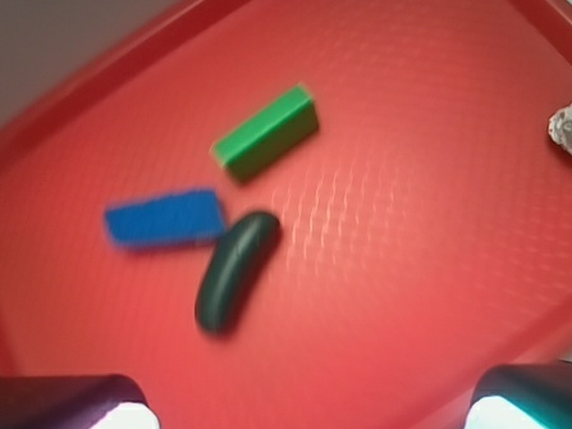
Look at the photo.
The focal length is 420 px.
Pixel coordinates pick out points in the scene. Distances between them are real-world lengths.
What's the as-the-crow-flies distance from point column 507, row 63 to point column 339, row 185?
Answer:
Straight line: 12.3 cm.
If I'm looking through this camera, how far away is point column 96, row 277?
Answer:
25.2 cm.
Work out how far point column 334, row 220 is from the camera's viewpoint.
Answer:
Roughly 23.8 cm from the viewpoint.
